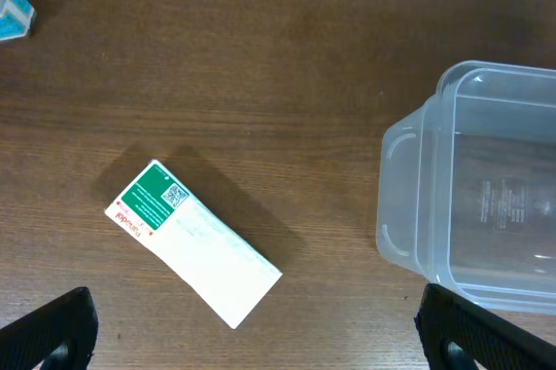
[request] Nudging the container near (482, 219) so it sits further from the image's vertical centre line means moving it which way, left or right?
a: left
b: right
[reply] b: right
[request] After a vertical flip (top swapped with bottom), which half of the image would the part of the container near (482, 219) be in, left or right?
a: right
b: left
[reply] a: right
